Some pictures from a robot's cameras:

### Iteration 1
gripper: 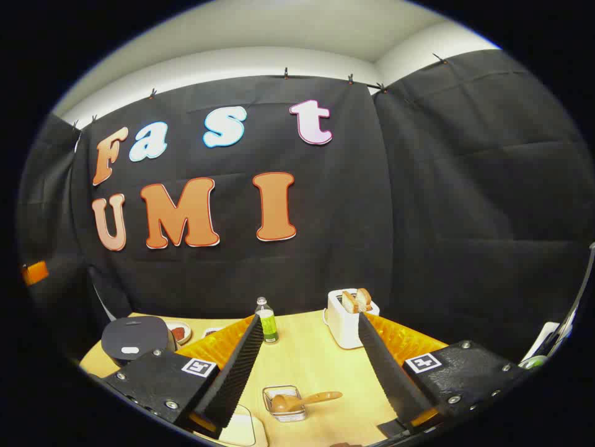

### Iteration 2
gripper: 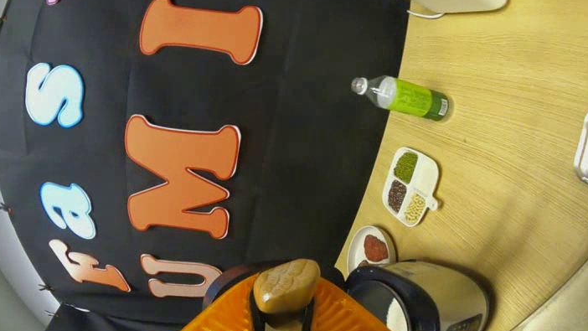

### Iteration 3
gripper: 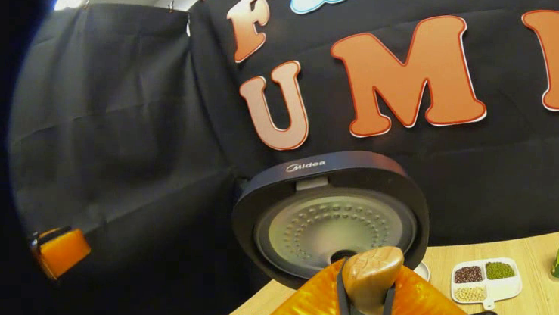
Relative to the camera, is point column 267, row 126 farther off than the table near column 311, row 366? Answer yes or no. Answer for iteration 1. Yes.
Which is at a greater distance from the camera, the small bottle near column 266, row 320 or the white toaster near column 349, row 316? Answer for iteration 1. The small bottle is more distant.
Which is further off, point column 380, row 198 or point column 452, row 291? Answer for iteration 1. Point column 380, row 198 is further.
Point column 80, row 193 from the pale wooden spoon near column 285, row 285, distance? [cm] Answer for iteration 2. About 83.1 centimetres, straight-line.
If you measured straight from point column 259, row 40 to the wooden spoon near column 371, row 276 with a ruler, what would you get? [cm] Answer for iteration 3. I'd say 91.2 centimetres.
